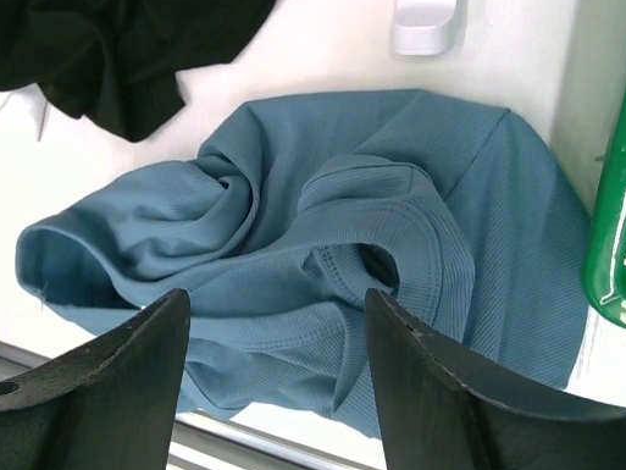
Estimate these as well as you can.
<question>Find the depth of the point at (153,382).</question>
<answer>10.4cm</answer>
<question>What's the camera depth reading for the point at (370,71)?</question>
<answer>26.4cm</answer>
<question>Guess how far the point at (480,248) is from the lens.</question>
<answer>21.9cm</answer>
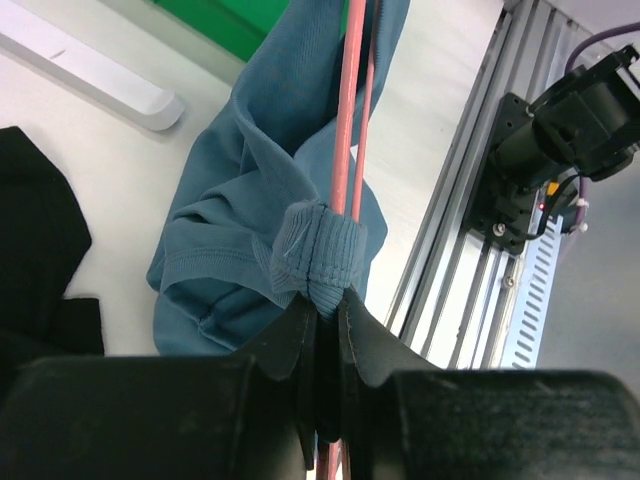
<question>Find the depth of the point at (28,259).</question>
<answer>25.6cm</answer>
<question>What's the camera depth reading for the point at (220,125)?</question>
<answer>31.0cm</answer>
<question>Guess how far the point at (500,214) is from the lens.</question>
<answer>39.8cm</answer>
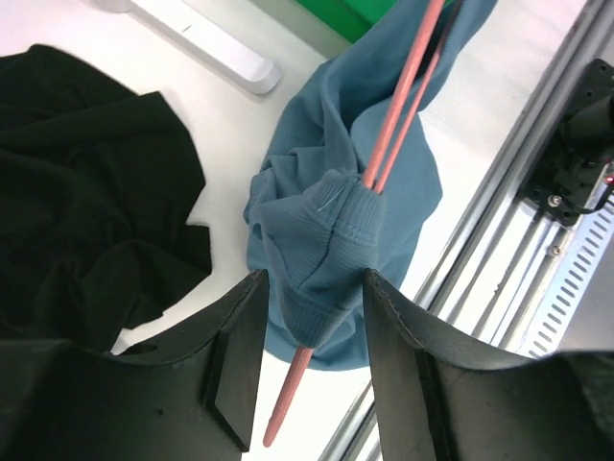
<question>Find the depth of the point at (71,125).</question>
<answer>32.0cm</answer>
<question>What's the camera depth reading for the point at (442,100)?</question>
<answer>40.6cm</answer>
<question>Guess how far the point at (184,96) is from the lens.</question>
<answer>36.3cm</answer>
